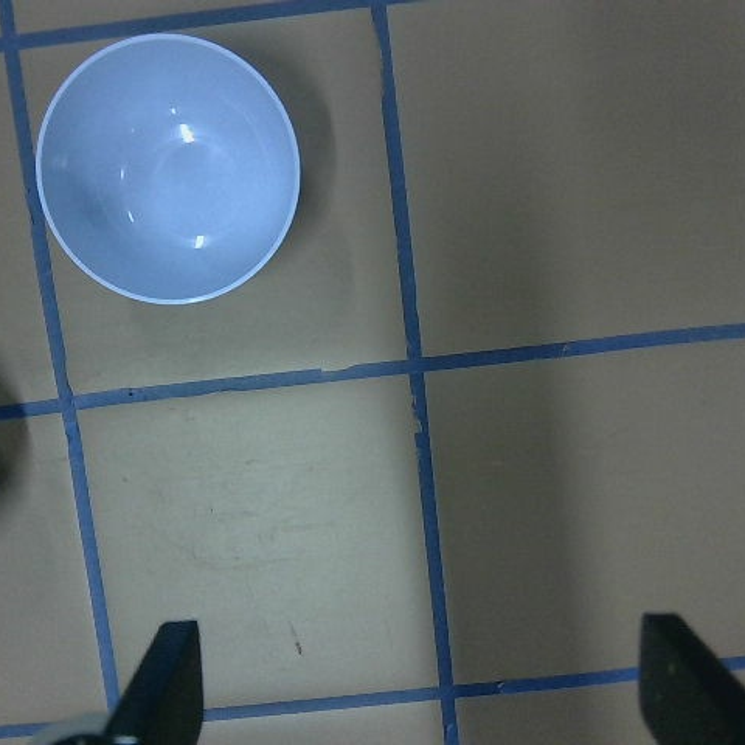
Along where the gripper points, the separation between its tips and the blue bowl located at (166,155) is 0.324 m.
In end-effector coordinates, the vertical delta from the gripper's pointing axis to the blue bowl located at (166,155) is 0.164 m up.
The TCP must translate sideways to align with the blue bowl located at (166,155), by 0.139 m left.
